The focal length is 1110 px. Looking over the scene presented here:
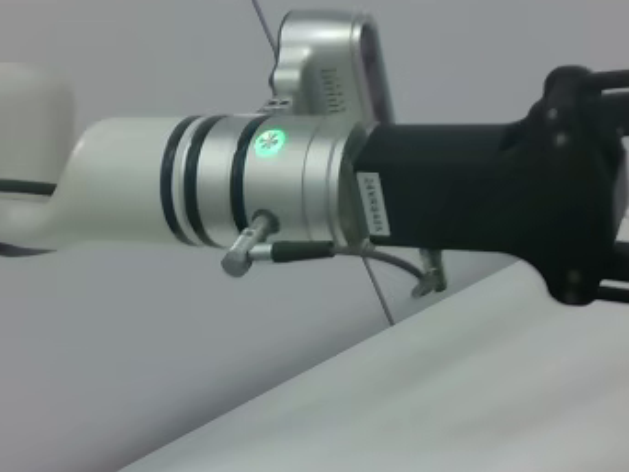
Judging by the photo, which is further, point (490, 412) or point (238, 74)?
point (238, 74)

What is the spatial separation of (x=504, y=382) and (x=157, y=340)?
0.29m

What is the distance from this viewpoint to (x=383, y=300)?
0.91 meters

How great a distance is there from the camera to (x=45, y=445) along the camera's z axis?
2.715 feet

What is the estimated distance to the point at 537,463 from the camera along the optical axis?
56.0cm

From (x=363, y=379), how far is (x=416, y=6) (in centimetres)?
30.7

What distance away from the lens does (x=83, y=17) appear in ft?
2.67

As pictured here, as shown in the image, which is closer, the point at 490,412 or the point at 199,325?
the point at 490,412

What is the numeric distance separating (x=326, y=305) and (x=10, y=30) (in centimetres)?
32.1

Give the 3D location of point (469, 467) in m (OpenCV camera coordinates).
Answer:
(0.081, 0.121, 0.587)

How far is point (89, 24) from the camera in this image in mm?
815

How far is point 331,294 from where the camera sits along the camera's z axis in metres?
0.90

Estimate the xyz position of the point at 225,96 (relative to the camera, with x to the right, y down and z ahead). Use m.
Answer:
(-0.068, -0.107, 0.854)

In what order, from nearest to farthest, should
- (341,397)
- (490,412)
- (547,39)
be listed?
(490,412) → (341,397) → (547,39)

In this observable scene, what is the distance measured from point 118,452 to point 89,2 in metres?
0.34

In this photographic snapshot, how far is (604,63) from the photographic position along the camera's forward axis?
3.136 feet

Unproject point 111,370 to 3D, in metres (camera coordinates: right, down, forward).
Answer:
(-0.155, 0.103, 0.841)

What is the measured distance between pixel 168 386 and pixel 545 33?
421mm

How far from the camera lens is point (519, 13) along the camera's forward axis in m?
0.93

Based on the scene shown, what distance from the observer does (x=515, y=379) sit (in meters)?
0.68

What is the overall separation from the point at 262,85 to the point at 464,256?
0.22 m

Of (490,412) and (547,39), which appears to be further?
(547,39)

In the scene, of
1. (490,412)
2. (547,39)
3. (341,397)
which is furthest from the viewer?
(547,39)
